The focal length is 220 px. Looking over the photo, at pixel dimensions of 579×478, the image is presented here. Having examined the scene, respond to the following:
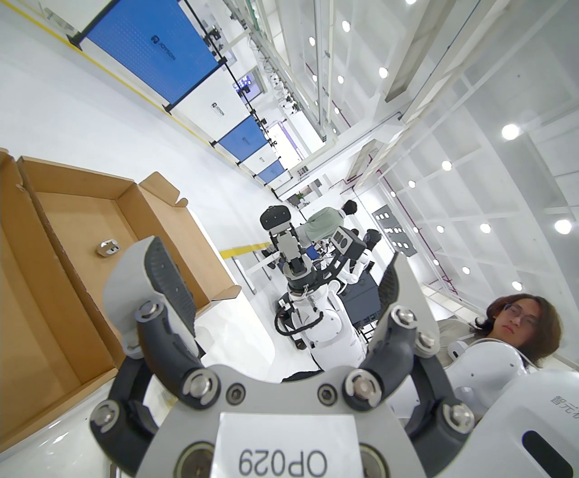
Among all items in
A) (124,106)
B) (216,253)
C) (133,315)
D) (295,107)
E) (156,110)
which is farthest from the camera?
(295,107)

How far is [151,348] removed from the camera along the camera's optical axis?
69 mm

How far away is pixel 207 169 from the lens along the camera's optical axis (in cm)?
324.9

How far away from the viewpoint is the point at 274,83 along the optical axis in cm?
577.9

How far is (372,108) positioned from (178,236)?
5885 millimetres

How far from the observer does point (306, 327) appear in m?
0.413

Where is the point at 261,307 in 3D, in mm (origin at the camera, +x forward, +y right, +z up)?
(2374, -216, -698)

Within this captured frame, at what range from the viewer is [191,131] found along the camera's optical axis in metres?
3.612

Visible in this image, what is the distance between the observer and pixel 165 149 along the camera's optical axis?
2.388 meters

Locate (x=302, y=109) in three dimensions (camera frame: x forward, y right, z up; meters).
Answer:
(6.163, 0.619, 3.893)

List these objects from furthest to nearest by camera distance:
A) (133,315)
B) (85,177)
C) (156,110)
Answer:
(156,110), (85,177), (133,315)

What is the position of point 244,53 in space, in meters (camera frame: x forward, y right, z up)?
(4.876, -0.871, 4.470)

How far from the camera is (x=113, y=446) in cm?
5.7

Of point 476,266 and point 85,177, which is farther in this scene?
point 476,266

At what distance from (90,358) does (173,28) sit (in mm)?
3338

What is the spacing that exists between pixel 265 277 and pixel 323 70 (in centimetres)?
564.0

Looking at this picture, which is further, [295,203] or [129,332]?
[295,203]

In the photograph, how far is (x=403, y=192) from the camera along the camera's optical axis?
21.227 feet

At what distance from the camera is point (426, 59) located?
370.1cm

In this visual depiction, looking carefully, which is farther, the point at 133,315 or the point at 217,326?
the point at 217,326

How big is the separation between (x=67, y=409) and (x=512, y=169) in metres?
5.332

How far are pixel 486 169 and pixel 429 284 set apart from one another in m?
4.020

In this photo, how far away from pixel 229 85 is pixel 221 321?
4016mm
